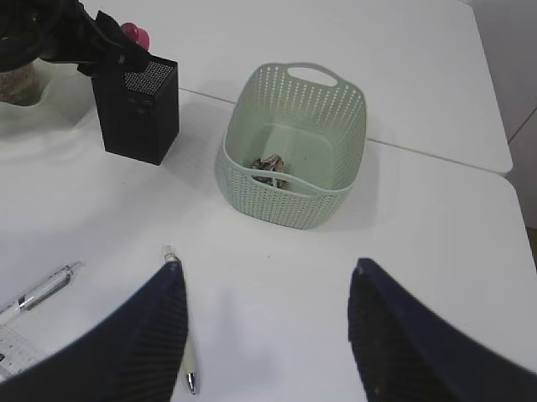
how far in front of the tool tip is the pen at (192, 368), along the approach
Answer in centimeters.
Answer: 16.5
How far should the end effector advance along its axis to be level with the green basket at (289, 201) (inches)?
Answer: 11.3
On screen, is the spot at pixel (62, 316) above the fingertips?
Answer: no
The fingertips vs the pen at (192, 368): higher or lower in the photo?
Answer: higher
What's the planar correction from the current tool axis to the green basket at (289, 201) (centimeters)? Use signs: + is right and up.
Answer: [+3.0, -12.3]
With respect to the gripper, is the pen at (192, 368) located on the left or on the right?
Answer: left
